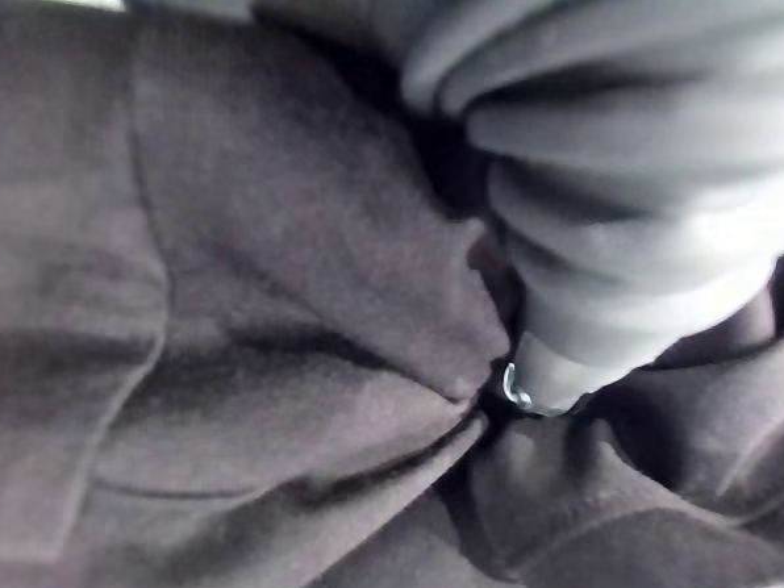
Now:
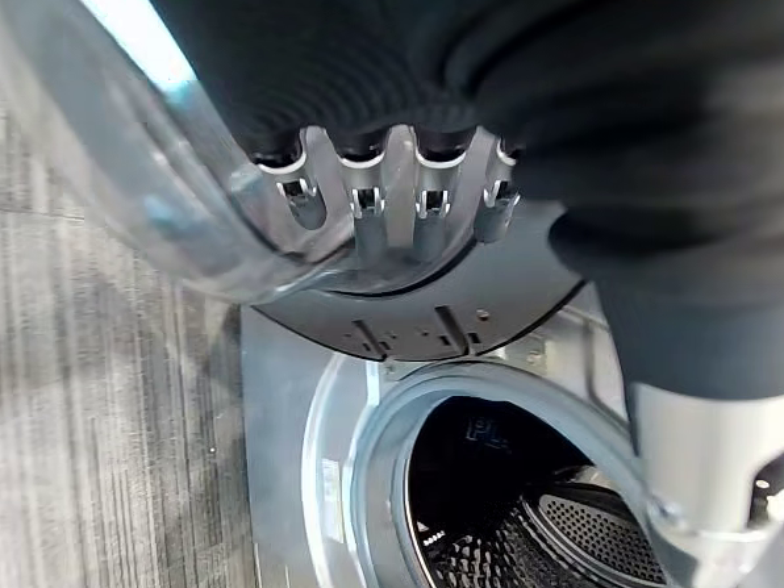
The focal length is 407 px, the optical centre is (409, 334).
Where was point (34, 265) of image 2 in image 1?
out of view
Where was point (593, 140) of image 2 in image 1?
on the gripper
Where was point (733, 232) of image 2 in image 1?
moved
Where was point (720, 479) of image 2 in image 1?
moved
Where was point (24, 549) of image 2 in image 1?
out of view
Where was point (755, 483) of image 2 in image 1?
moved
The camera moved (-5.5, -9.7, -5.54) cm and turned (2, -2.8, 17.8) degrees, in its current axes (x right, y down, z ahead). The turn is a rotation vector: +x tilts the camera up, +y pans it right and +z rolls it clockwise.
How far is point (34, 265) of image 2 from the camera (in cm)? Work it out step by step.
Match in image 1: out of view, so can't triangulate
Depth by eye ≈ 44.5 cm
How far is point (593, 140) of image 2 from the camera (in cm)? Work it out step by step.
Match in image 1: it moves with the camera, so can't triangulate
Depth by eye ≈ 5.6 cm
